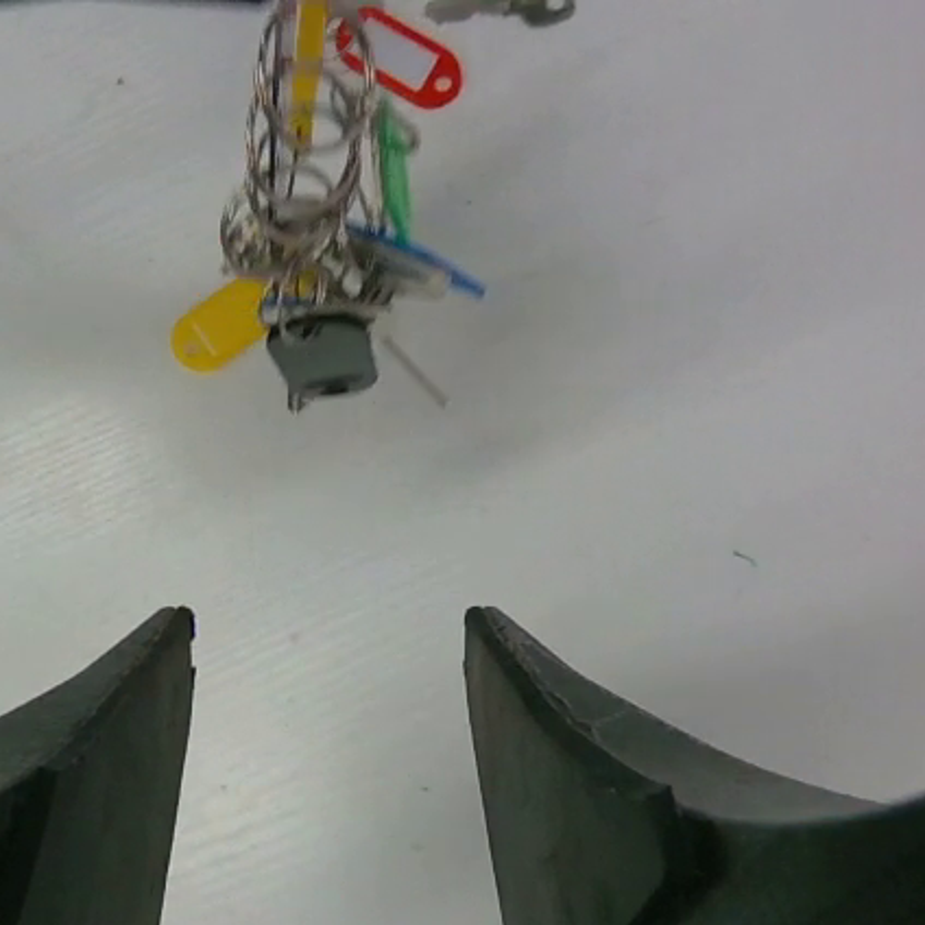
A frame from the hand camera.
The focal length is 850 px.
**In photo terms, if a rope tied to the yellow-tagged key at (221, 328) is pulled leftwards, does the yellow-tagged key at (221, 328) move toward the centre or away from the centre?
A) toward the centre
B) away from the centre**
B

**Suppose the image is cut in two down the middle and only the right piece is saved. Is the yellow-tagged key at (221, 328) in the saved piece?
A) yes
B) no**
B

